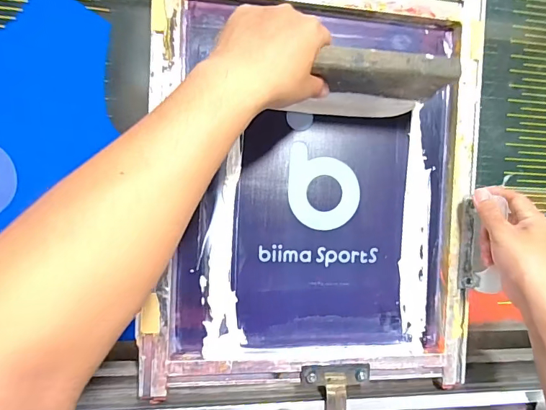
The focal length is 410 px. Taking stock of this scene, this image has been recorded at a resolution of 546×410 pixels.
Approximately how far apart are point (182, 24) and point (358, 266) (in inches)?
14.20

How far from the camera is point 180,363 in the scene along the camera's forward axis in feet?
1.57

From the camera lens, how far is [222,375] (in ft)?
1.58

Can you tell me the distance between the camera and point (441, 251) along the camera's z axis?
20.50 inches

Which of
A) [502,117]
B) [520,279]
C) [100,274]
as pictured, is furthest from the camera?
[502,117]

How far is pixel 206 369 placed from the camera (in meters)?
0.48

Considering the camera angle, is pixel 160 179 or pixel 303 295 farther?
pixel 303 295

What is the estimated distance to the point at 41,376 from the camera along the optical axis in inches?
7.67

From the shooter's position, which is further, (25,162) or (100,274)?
(25,162)

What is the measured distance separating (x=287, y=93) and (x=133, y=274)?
0.18m

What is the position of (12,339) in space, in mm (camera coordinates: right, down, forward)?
(-112, 58, 190)

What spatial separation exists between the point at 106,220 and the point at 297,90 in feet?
0.63

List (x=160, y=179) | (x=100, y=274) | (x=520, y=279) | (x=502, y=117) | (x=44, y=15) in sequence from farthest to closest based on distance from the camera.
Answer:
(x=502, y=117) > (x=44, y=15) > (x=520, y=279) > (x=160, y=179) > (x=100, y=274)

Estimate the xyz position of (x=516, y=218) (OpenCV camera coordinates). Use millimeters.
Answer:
(275, 16, 438)

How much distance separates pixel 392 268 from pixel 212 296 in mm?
228

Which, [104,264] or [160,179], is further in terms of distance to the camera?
[160,179]

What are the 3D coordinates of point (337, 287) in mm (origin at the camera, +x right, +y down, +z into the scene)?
(84, 106, 517)

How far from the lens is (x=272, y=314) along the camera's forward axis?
508mm

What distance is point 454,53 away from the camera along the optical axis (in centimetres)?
50.3

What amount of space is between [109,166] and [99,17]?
31.1cm

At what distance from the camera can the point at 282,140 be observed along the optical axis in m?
0.50

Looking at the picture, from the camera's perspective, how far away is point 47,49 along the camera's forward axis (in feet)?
1.56

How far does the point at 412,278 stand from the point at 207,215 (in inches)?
10.80
